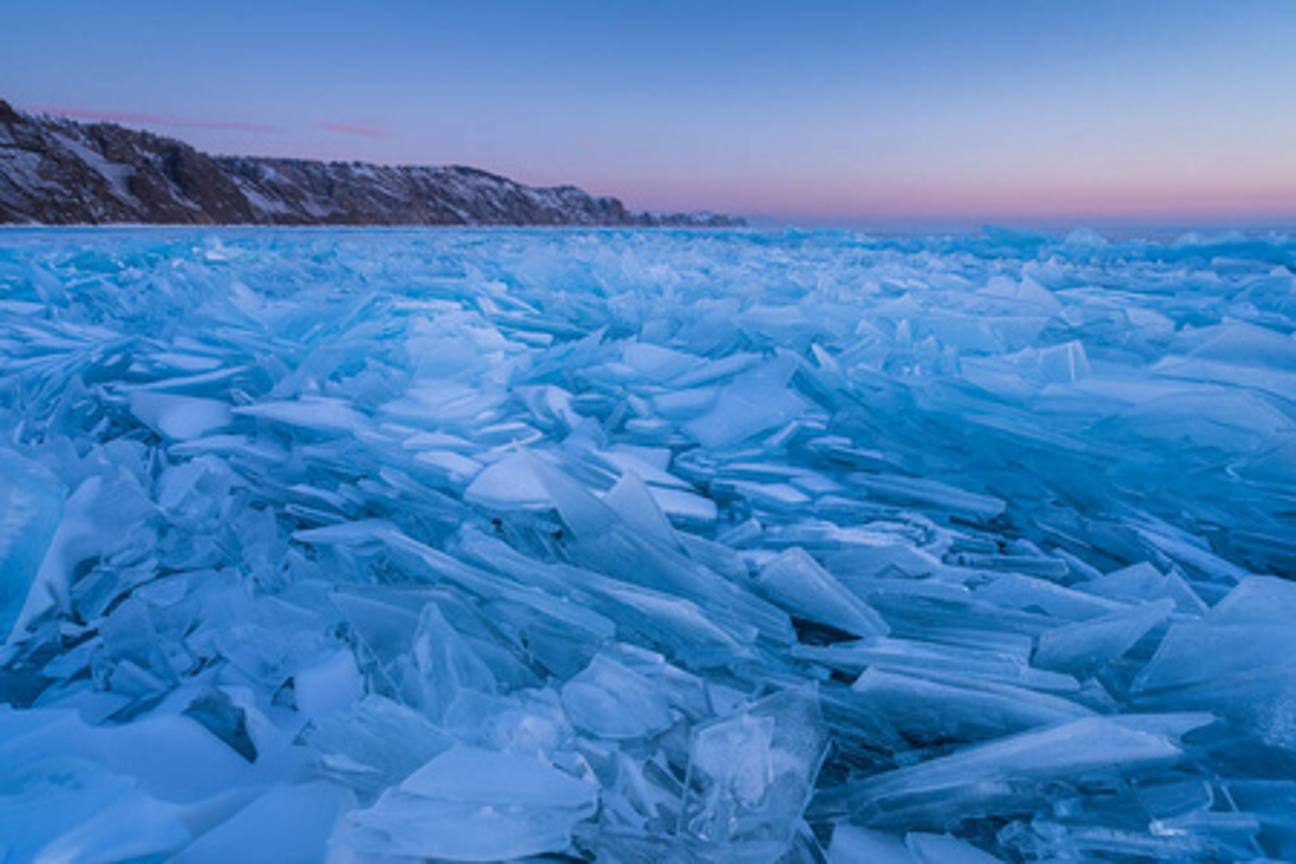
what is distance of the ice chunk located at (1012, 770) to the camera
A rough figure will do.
1.6 meters

